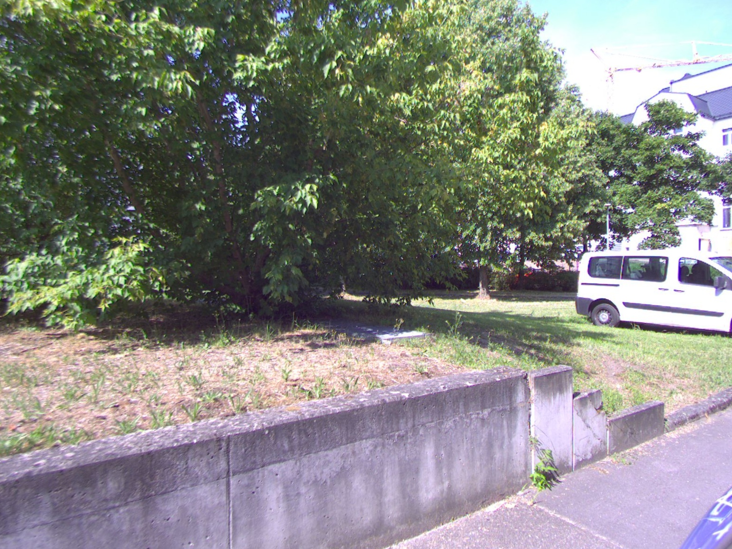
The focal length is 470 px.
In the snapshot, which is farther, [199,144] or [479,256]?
[479,256]

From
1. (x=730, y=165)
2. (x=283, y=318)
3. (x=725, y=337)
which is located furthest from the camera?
(x=730, y=165)

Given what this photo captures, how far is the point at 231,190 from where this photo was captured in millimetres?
5876

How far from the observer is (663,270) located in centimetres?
1211

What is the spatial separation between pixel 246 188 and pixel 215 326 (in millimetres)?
1626

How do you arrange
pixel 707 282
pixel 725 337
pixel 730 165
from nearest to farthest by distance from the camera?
pixel 725 337 < pixel 707 282 < pixel 730 165

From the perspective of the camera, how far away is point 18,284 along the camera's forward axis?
14.6 feet

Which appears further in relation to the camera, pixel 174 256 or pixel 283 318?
pixel 283 318

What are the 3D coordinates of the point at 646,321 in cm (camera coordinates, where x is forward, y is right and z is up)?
(1103, 653, -105)

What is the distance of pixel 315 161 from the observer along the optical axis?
458cm

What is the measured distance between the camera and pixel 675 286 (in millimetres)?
10462

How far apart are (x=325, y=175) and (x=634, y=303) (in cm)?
959

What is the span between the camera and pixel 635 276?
1129cm

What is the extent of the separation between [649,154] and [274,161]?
26.1 meters

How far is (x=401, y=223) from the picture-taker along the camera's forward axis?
6.51m

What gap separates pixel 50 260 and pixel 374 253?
391cm

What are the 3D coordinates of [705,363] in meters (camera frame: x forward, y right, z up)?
(6.70, 4.80, -1.21)

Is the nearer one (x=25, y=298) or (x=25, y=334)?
(x=25, y=298)

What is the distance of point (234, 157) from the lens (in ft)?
16.1

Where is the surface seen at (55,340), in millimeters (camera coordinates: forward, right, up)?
(4373, -2941, -597)

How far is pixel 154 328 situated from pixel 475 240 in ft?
49.3

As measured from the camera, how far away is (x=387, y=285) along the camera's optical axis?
6429 millimetres

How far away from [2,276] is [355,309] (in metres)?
4.78
